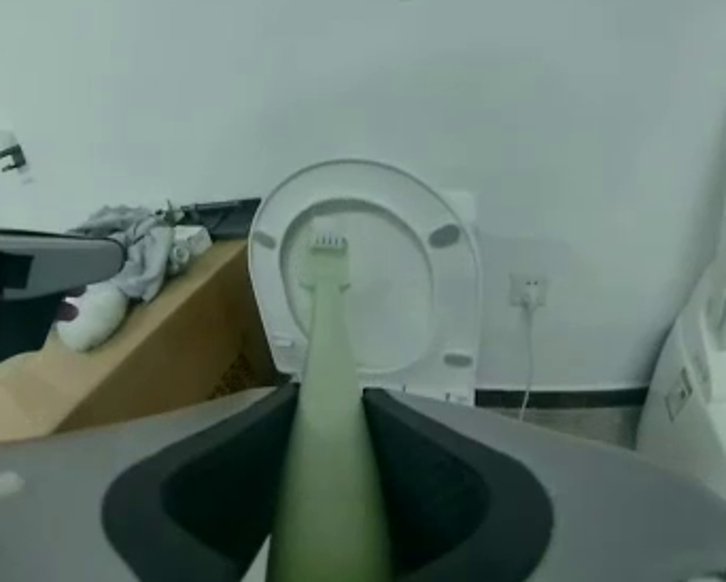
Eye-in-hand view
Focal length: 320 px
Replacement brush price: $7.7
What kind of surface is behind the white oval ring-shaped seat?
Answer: It is a plain, pale wall.
How far from the camera would you say the point at x=319, y=56 is, in cm?
Answer: The camera sees the point at x=319, y=56 at a depth of 47.8 centimeters.
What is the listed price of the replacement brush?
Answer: $7.7
Which one is closer up, the point at x=514, y=26 or the point at x=310, y=41?
Answer: From the camera's viewpoint, the closer of the point at x=514, y=26 and the point at x=310, y=41 is the point at x=514, y=26.
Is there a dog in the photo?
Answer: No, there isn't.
Say which is nearer to the lens: the point at x=134, y=204 or the handle @ x=327, y=519.
Answer: Comparing the point at x=134, y=204 and the handle @ x=327, y=519, the smaller distance from the camera belongs to the handle @ x=327, y=519.
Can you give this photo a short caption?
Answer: Gripper holding a pale green brush
What's the range from the camera to the point at x=257, y=160, in cm?
Answer: The point at x=257, y=160 lies at roughly 62.0 centimeters from the camera.
